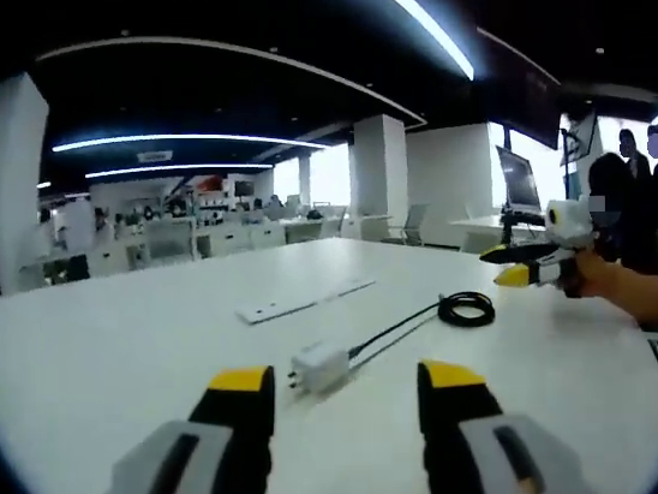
Estimate the distance from the camera to the point at (501, 153).
A. 0.3 meters
B. 1.5 meters
C. 3.0 meters
D. 0.7 meters
D
Estimate the distance from the camera to the point at (473, 168).
A. 11.9 meters
B. 6.9 meters
C. 20.6 meters
D. 4.0 meters
D
Estimate the distance from the camera to the point at (209, 149).
A. 5.3 meters
B. 3.3 meters
A
Estimate the distance from the camera to the point at (359, 221).
A. 1.2 meters
B. 3.5 meters
C. 0.7 meters
D. 2.0 meters
B
Estimate the distance from the camera to the point at (494, 224).
A. 4.2 meters
B. 2.0 meters
C. 2.9 meters
B
